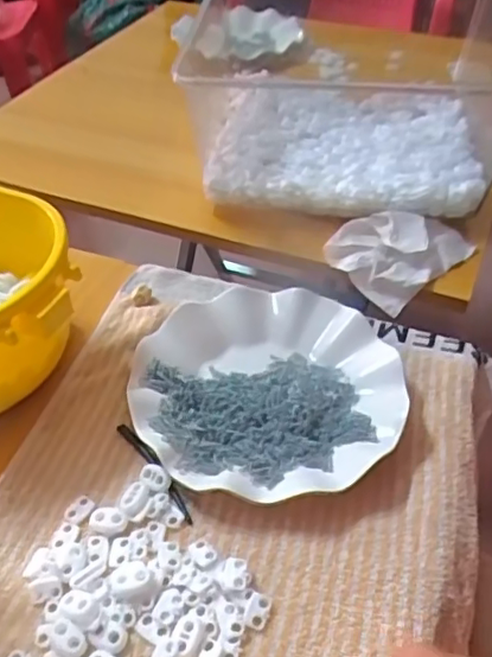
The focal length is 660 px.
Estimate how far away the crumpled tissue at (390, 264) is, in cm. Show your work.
Opposite edges: (439, 220), (364, 296)
Real span ≈ 9.7 cm
Span in the image = √((439 - 364)² + (296 - 220)²) = 107 px
Depth = focal length × real span / span in the image = 660 × 9.7 / 107 = 59.8 cm
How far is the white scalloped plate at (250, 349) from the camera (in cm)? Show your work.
Opposite edges: (126, 397), (409, 397)
Real span ≈ 19.8 cm
Span in the image = 409 - 126 = 283 px
Depth = focal length × real span / span in the image = 660 × 19.8 / 283 = 46.2 cm
